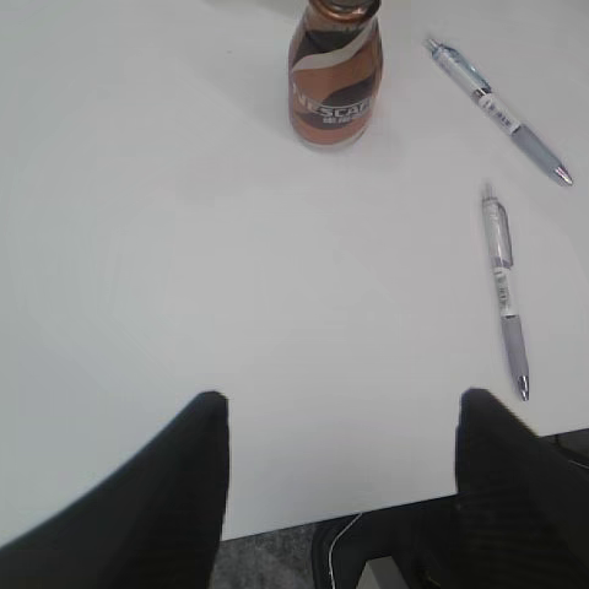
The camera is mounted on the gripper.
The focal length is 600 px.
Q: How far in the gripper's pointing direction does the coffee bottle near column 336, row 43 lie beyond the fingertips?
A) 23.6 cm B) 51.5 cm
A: A
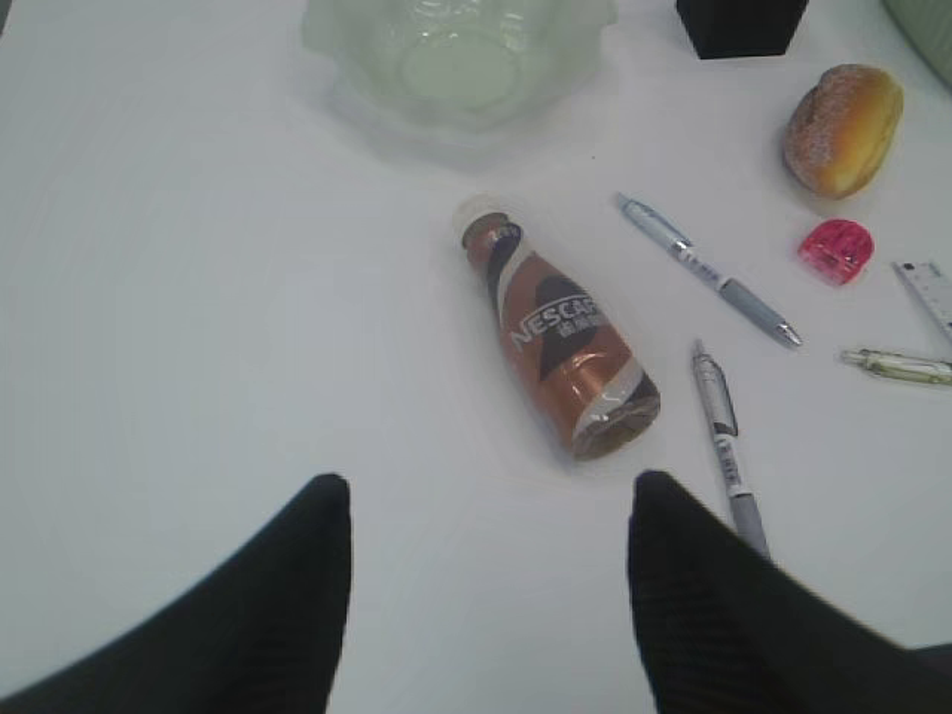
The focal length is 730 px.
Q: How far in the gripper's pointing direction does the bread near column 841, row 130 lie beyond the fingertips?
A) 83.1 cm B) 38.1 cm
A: B
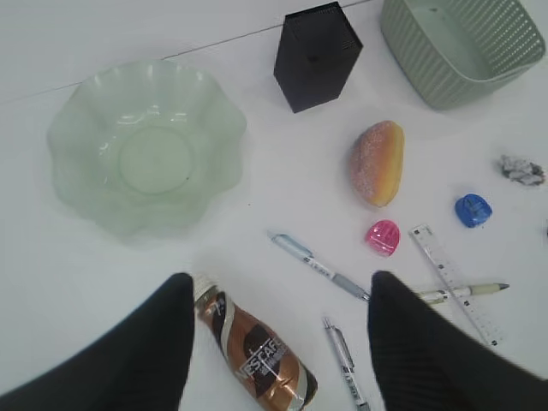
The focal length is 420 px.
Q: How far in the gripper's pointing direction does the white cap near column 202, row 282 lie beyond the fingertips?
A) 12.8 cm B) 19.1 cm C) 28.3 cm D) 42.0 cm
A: C
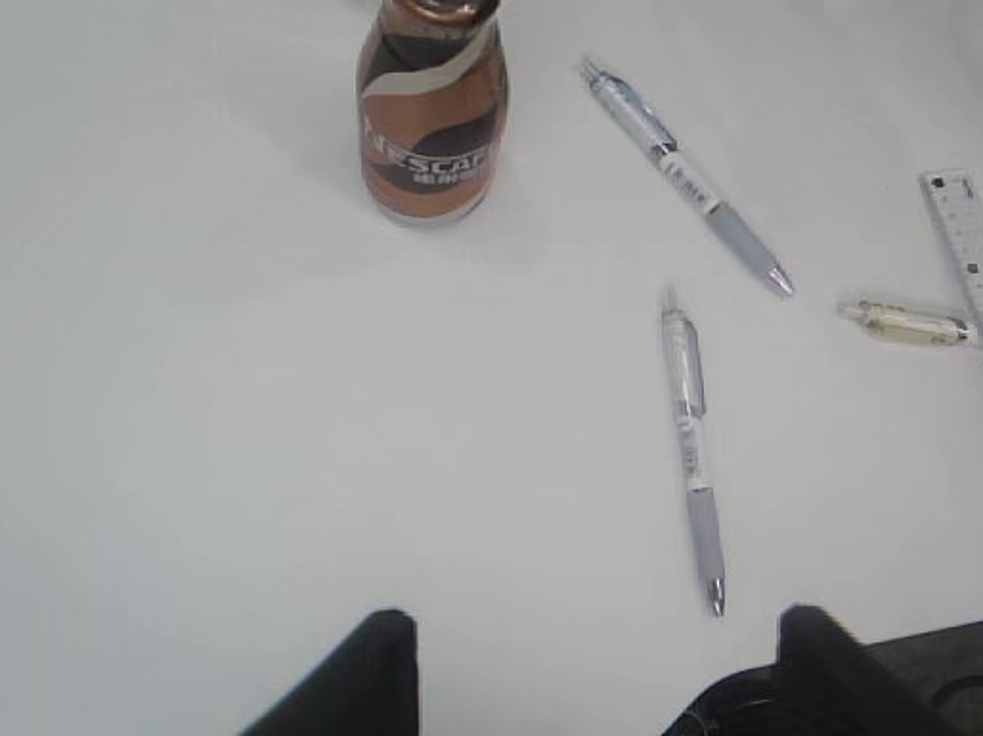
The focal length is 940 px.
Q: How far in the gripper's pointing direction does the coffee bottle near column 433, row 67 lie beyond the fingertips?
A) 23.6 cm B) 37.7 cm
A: A
